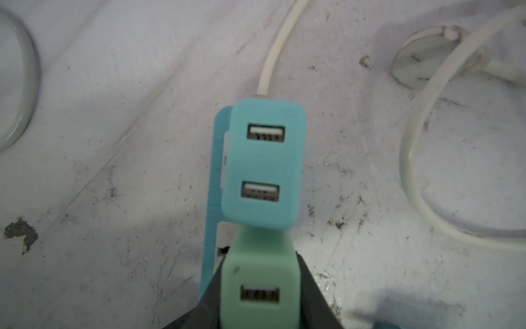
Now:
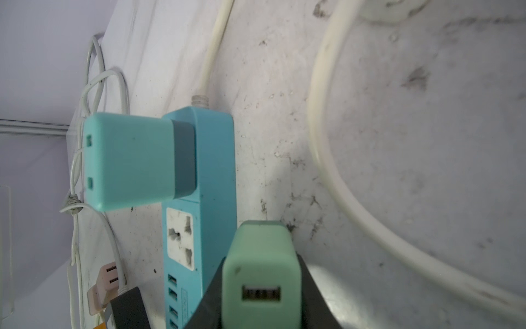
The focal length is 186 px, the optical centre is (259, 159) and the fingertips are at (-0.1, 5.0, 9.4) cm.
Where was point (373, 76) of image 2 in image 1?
[400, 116]
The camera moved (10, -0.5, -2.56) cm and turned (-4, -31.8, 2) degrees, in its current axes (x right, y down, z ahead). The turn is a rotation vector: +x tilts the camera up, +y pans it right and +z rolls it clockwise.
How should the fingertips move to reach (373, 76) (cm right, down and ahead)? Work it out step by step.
Same point in image 1: (400, 116)
Lens distortion: small
Corrected for the turn = (400, 116) rotated by (4, 31.8, -2) degrees = (754, 23)
Disparity in x = 754 − 373 = 381 px
Pixels from centre = 754 − 259 = 495 px
Depth = (focal length × move right − pixels from centre × move ahead) ÷ disparity = (186 × 10 − 495 × (-2.56)) ÷ 381 = (1860 − (-1267.2)) ÷ 381 = 3127.2 ÷ 381 = 8.2 cm
Right of the camera ≈ 5.0 cm
Down from the camera ≈ -3.4 cm
From the fingertips = (right, down, depth) − fingertips = (5.0, -3.4, 8.2) − (-0.1, 5.0, 9.4) = (5.1, -8.4, -1.2) cm
Would closing now pinch that exact spot? no
